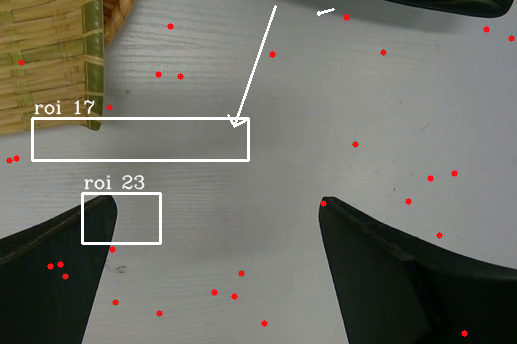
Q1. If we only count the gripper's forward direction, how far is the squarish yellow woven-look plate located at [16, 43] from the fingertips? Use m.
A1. 0.076 m

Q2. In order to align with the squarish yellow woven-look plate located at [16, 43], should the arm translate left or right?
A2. left

